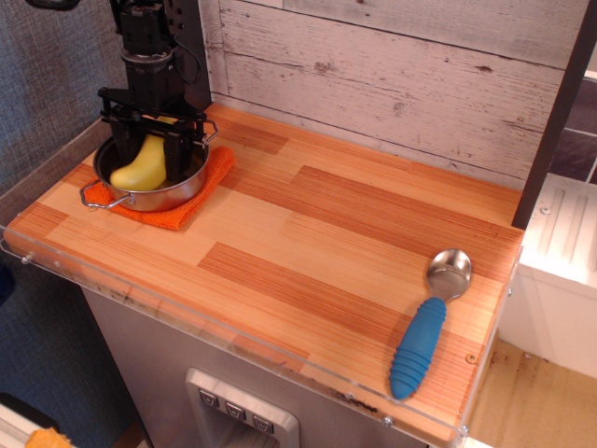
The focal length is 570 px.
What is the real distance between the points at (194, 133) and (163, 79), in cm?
4.9
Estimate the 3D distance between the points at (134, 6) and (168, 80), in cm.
6.3
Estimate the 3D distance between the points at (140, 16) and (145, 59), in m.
0.03
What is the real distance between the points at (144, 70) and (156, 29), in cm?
3.6
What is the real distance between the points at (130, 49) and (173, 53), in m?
0.04
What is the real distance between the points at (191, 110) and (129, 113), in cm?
6.5
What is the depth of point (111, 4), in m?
0.43
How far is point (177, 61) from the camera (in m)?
0.48
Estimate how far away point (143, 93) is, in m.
0.47
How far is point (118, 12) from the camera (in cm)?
43.8
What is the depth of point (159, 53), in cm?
44.7
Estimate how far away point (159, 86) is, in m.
0.46
